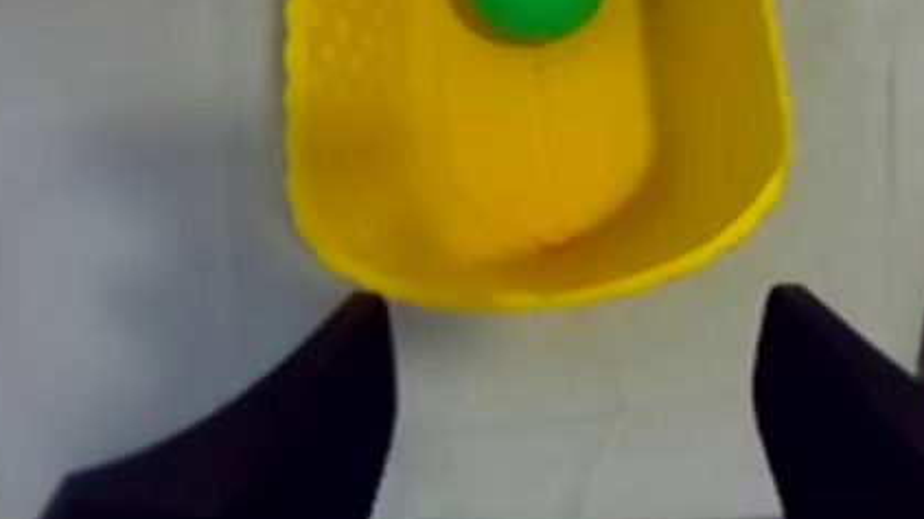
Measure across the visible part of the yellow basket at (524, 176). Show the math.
Actual size ≈ 19.0 cm
Edges: (287, 31), (776, 31)
Size in pixels = 776 − 287 = 489 px
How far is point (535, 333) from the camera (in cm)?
41.7
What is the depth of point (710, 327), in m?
0.41
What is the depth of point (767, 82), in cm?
31.9
